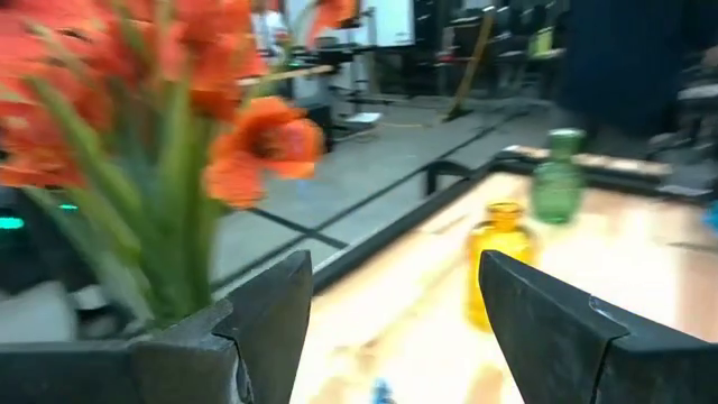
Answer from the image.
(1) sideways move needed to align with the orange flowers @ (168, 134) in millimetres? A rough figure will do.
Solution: left 88 mm
